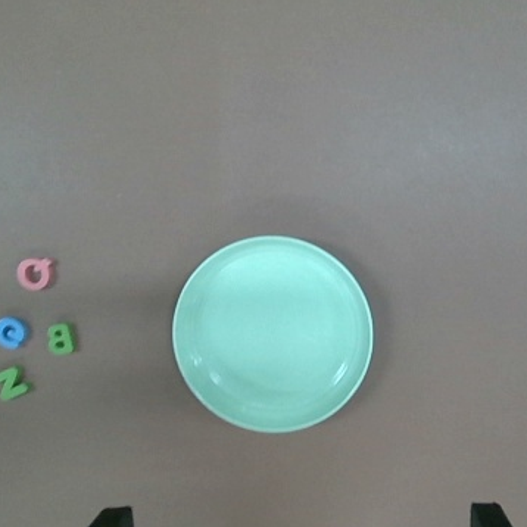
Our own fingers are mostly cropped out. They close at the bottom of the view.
how far away is the green plate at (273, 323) from the camera in this shot
No need to be exact. 58 cm.
pointing line of jaws within 3 cm of the green plate
(Y/N) N.
